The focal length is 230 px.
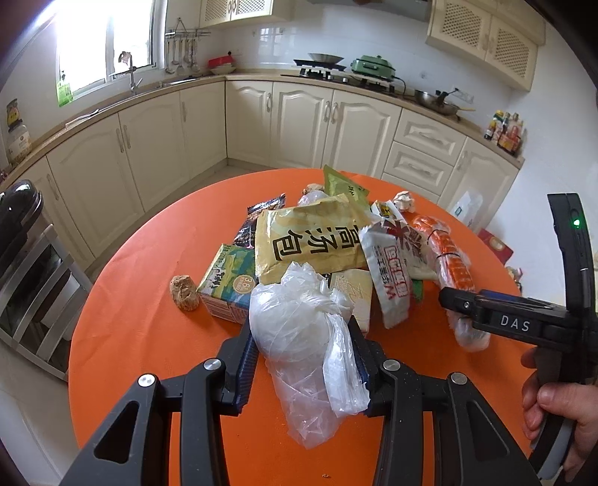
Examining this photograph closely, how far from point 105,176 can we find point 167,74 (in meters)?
1.23

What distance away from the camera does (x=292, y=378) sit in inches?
3.67

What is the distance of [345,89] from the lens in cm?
117.6

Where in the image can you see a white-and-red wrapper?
(392,269)

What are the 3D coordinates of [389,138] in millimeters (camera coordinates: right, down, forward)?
(551, -713, 1274)

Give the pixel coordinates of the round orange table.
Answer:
[150,299]

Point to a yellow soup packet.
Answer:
[310, 239]

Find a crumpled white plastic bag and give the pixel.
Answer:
(299,325)

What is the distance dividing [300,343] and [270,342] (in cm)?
1.2

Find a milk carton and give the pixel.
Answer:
(227, 284)

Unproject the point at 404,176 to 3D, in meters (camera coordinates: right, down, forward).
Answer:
(0.672, -0.507, 1.383)

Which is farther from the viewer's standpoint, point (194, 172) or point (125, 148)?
point (194, 172)

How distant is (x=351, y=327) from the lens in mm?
101

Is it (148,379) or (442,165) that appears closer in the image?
(148,379)

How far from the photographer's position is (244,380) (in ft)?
0.24

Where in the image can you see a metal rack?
(42, 293)

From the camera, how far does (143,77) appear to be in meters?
1.17

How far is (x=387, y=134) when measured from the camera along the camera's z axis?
1.26 m

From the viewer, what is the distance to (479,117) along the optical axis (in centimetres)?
127.1

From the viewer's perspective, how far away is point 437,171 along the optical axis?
49.90 inches

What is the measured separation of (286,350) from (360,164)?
5.113 ft

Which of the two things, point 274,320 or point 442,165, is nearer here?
point 274,320

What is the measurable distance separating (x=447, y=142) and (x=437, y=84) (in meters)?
0.69
